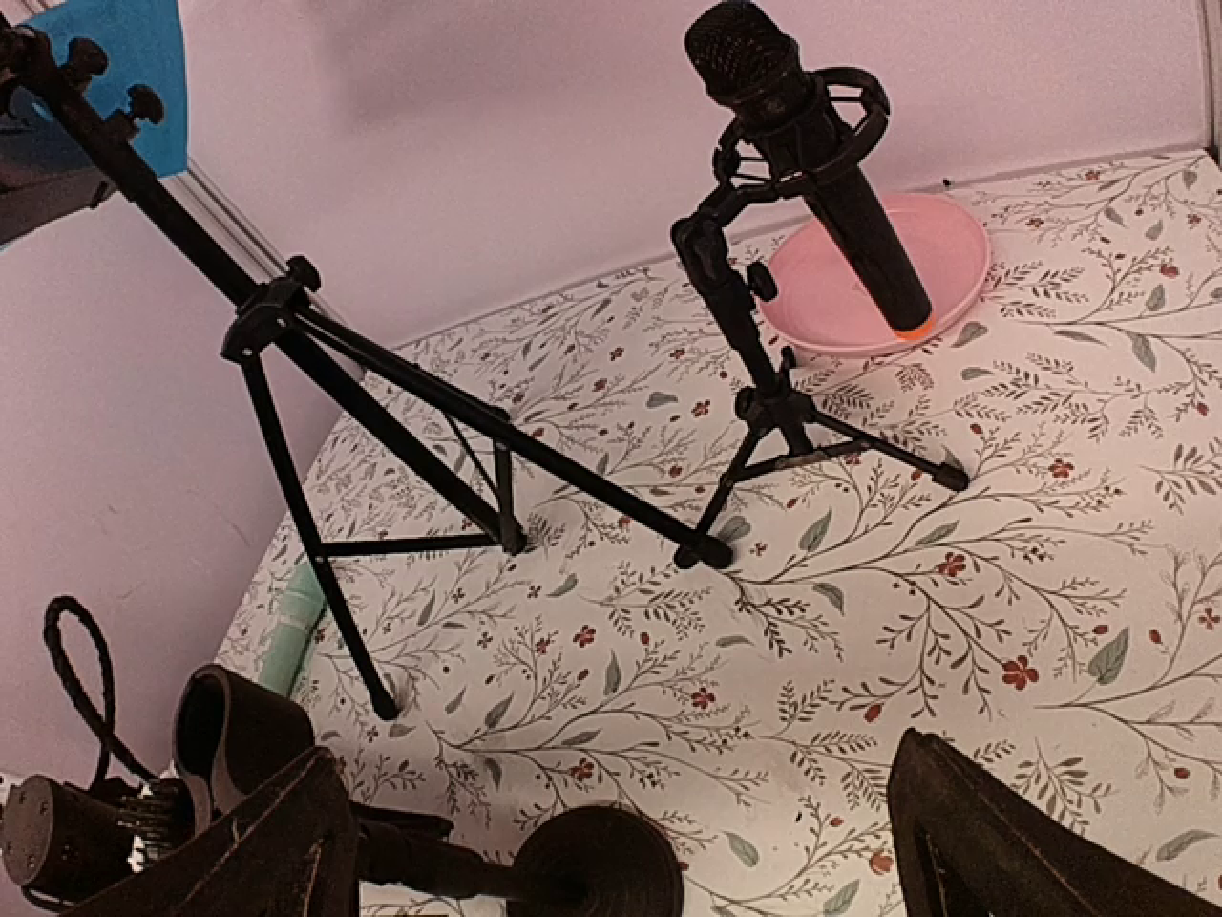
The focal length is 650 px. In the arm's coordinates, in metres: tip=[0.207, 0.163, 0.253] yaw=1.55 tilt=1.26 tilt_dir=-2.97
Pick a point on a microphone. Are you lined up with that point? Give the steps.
Microphone: pixel (745, 58)
Going straight down, the gripper lands at: (881, 872)
Offset right in the picture ≈ 0.075 m (measured in the arm's xy plane; from this camera angle, the point appears left of the landing spot)
Offset up in the picture ≈ 0.271 m
Picture right, in the arm's axes = (cos(yaw), sin(yaw)) = (cos(1.55), sin(1.55)) = (0.021, 1.000)
Picture up, in the arm's axes = (-sin(yaw), cos(yaw)) = (-1.000, 0.021)
Move = offset right × picture right + offset up × picture up = 0.075 × (0.021, 1.000) + 0.271 × (-1.000, 0.021) = (-0.269, 0.081) m
New position = tip + move = (0.207, 0.163) + (-0.269, 0.081) = (-0.062, 0.244) m
Length of the move = √((-0.269)² + 0.081²) = 0.281 m
Lined up (within 0.02 m)? 0.281 ≥ 0.02, so no
